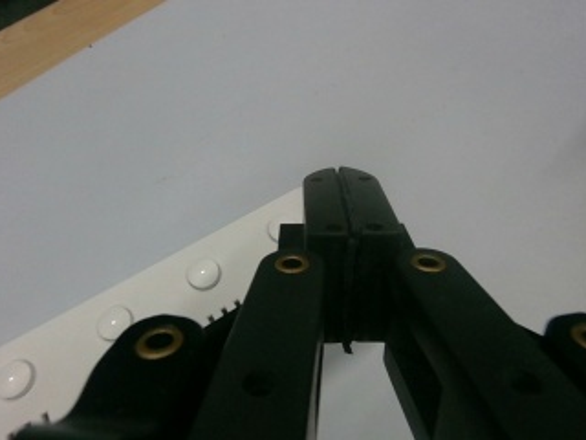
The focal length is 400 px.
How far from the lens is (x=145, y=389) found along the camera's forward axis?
0.055 meters

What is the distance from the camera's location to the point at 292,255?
0.260 ft

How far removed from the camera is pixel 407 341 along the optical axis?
7.4cm

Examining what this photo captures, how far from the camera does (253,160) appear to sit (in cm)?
25.0

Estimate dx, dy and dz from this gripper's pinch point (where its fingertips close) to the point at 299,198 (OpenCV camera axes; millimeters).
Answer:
(-5, -6, 92)

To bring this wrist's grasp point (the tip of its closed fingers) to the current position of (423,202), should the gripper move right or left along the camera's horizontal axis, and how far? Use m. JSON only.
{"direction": "right", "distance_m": 0.069}

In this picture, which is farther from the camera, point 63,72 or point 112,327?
point 63,72

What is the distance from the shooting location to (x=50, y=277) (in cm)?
21.6

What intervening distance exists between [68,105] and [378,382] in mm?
264

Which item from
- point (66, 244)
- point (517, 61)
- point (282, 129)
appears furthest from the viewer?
point (517, 61)

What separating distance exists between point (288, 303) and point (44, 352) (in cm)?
14.9

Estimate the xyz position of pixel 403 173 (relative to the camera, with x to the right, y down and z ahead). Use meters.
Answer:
(0.068, -0.029, 0.243)

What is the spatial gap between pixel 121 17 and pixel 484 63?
0.954 ft

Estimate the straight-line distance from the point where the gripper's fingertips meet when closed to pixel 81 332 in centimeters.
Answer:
12.8

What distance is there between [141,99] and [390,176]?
0.581ft

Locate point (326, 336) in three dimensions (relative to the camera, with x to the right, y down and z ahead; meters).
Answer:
(0.008, 0.026, 0.089)

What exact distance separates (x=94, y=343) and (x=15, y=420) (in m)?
0.037

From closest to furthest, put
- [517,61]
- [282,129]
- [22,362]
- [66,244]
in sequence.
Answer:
[22,362] < [66,244] < [282,129] < [517,61]

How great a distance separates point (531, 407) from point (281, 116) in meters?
0.241

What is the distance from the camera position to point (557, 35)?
30.1cm

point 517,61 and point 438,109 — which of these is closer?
point 438,109

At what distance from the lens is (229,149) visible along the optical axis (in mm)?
254

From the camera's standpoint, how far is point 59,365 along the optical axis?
0.165 m

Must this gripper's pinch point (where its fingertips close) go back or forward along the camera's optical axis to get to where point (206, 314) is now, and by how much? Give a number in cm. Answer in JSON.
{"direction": "forward", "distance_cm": 6.6}

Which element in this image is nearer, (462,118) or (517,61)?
(462,118)

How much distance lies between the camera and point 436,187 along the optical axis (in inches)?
9.35

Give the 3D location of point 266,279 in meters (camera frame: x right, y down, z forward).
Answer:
(-0.005, 0.011, 0.073)
